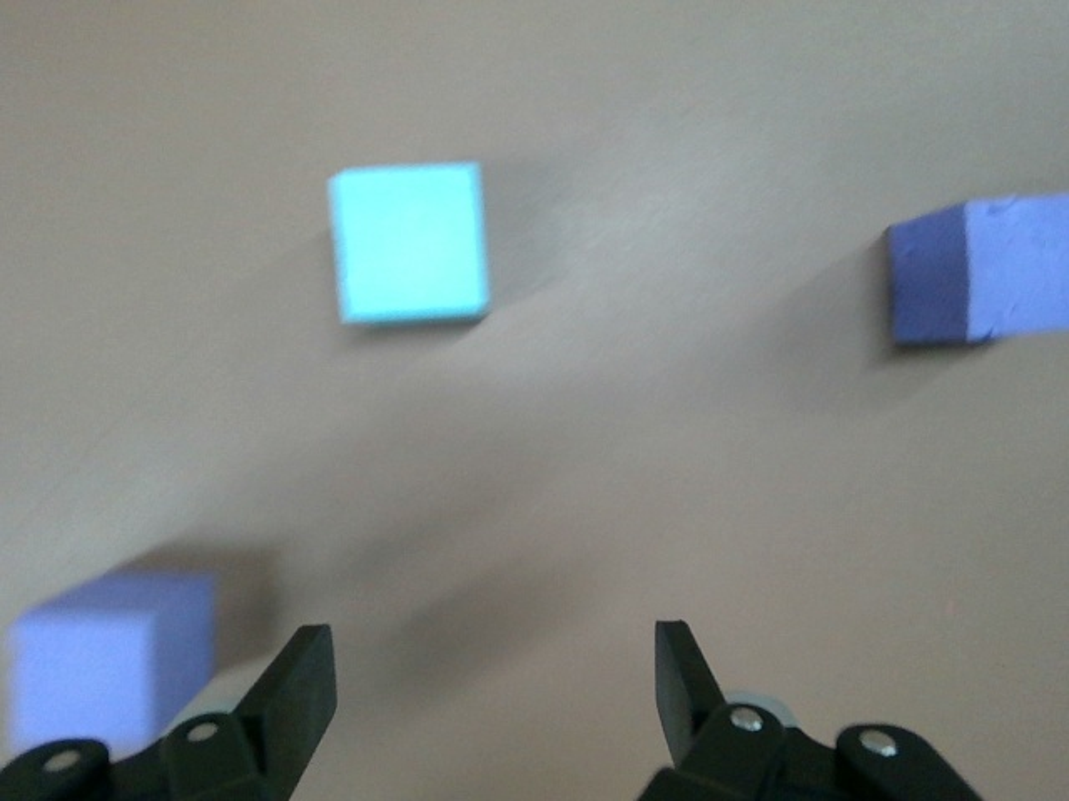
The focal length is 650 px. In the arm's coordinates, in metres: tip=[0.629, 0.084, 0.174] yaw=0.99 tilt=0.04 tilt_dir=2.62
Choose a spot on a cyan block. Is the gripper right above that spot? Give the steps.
Cyan block: pixel (410, 242)
Where the gripper would land: (515, 490)
Gap right in the image ≈ -0.043 m
Gap up in the image ≈ 0.120 m
Image right, in the arm's axes = (cos(yaw), sin(yaw)) = (cos(0.99), sin(0.99)) = (0.549, 0.836)
Image up, in the arm's axes = (-sin(yaw), cos(yaw)) = (-0.836, 0.549)
Move = gap right · image right + gap up · image up = -0.043 · (0.549, 0.836) + 0.120 · (-0.836, 0.549) = (-0.124, 0.030) m
Goal = tip + move = (0.629, 0.084) + (-0.124, 0.030) = (0.505, 0.114) m
Length of the move = √((-0.124)² + 0.030²) = 0.128 m
Lined up (within 0.02 m)? 0.128 ≥ 0.02, so no
